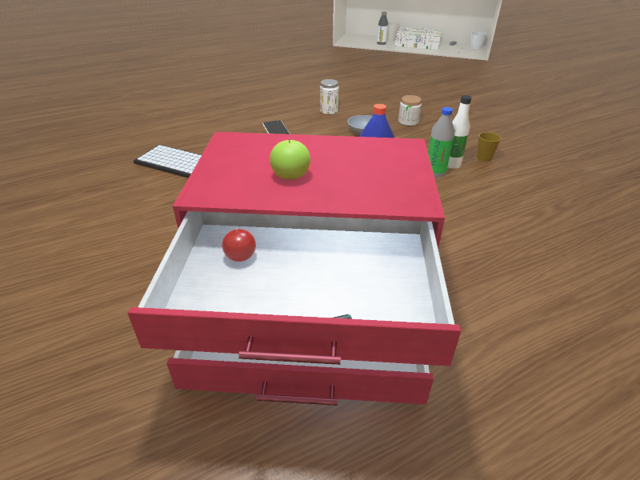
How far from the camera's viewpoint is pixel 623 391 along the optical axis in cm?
83.1

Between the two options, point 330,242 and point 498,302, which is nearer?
point 330,242

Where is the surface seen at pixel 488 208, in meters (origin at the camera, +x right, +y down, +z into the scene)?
(0.492, -0.092, 1.299)

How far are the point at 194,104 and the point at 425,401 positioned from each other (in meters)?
1.575

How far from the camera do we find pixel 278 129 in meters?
1.688

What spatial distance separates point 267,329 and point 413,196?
0.385 m

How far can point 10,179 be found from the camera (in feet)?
4.610

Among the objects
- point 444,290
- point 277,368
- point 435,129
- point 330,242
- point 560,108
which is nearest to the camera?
point 444,290

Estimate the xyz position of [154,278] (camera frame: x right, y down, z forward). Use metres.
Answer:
(-0.256, 0.060, 0.690)

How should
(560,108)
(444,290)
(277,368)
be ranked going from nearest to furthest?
(444,290) → (277,368) → (560,108)

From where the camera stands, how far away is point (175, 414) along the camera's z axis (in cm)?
78.8

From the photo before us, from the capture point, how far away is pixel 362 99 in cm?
194.9

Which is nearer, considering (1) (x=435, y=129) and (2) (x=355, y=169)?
(2) (x=355, y=169)

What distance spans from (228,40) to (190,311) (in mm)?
2452

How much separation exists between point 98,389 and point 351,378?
1.548 ft

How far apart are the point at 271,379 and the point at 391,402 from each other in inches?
8.79

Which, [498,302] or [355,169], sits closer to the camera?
[355,169]

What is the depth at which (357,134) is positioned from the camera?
164.8 cm

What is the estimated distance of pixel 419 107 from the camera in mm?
1696

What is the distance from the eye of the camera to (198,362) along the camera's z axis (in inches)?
30.25

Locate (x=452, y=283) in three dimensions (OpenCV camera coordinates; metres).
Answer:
(0.313, 0.103, 1.053)

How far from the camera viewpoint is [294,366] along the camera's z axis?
765 mm
